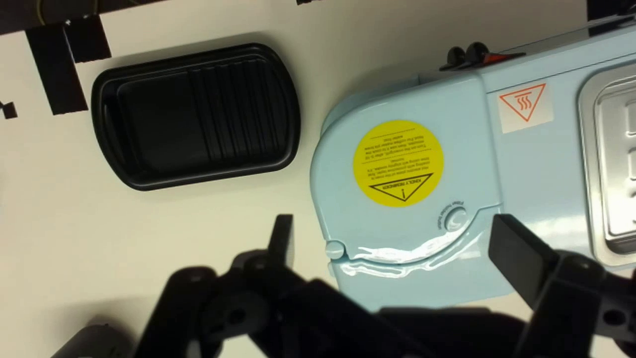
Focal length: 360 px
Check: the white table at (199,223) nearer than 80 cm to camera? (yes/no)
yes
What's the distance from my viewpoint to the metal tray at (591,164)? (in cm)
It's roughly 26.3 cm from the lens.
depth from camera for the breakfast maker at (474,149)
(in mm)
I'd say 261 mm.
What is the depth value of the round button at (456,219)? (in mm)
274 mm.
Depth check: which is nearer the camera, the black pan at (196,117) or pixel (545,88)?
Pixel (545,88) is nearer the lens.
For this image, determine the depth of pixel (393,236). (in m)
I'd say 0.283 m.
